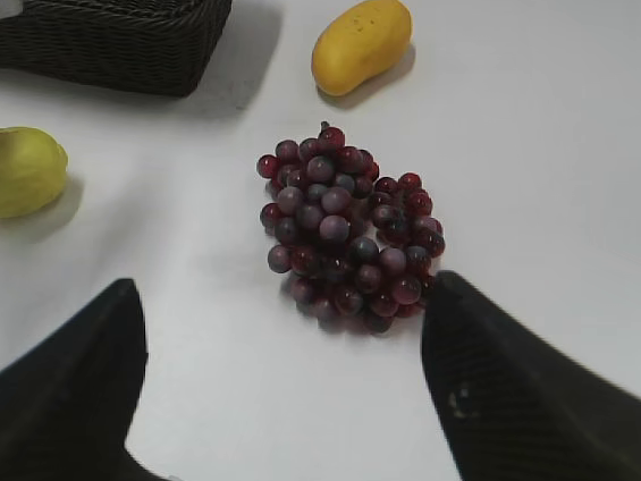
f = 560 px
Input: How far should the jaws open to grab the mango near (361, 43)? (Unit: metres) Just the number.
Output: 0.055
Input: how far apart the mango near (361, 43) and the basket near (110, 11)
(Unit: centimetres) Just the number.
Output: 18.0
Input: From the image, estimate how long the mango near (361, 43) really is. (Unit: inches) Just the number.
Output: 3.6
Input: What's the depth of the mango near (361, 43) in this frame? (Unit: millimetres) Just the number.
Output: 419
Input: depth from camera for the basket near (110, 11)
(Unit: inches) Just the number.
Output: 15.2
